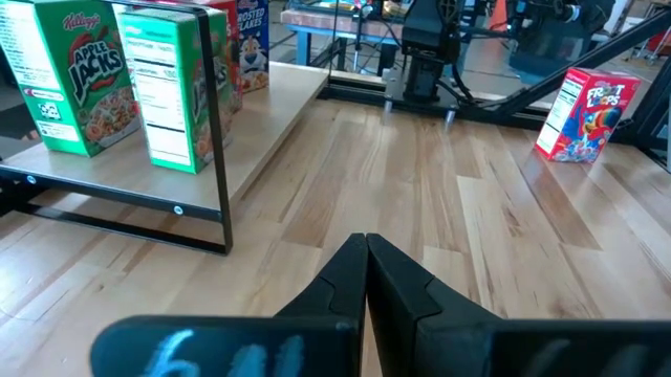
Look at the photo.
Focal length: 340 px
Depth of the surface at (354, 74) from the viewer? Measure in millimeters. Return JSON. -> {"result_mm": 703}
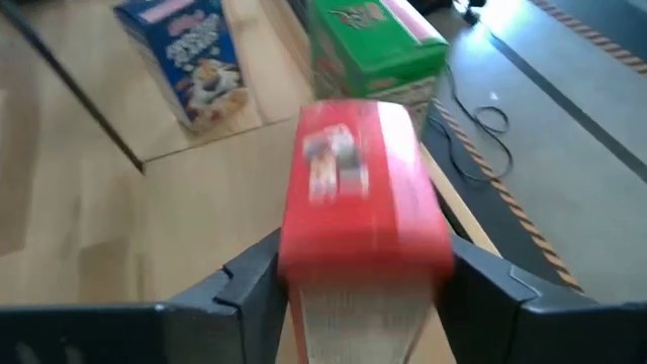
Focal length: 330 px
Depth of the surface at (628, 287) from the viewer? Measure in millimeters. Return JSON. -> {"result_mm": 1091}
